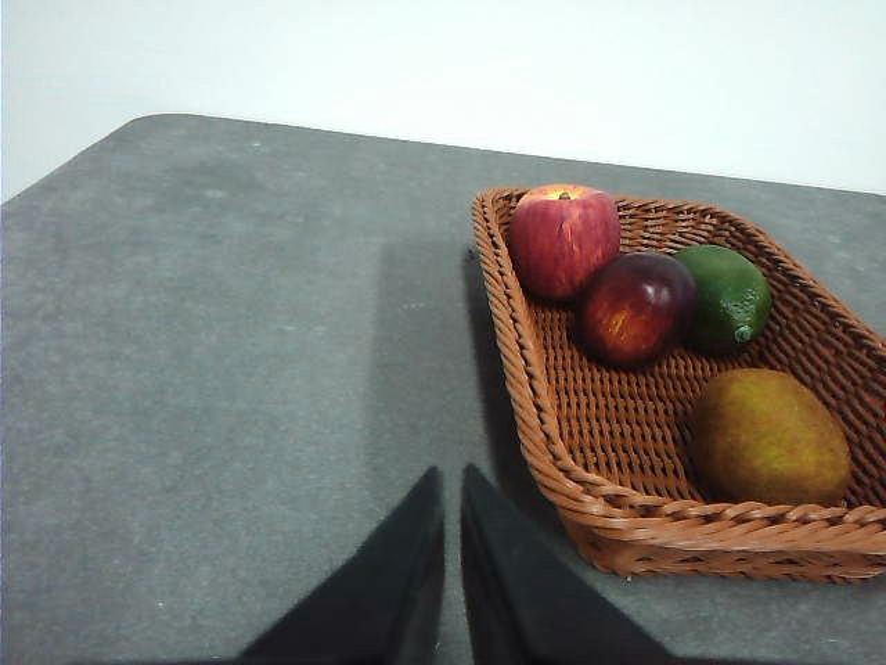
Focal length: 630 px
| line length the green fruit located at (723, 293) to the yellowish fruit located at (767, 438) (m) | 0.121 |
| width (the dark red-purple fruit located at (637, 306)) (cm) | 5.7 |
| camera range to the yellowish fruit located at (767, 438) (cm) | 25.1 |
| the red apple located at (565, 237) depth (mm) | 364 |
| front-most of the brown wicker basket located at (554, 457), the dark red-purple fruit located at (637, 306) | brown wicker basket |
